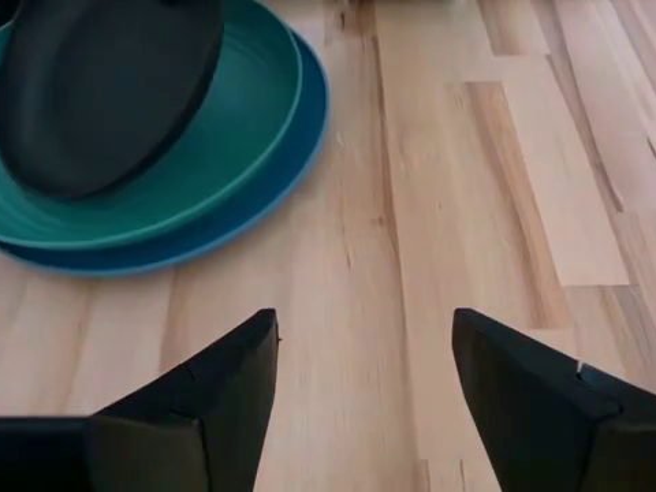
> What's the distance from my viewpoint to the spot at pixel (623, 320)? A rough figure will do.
Roughly 25 centimetres.
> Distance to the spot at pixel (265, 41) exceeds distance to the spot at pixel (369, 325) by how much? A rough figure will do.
9 centimetres behind.
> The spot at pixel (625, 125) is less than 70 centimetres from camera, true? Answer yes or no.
yes
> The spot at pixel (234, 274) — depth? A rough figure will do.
Around 27 centimetres.
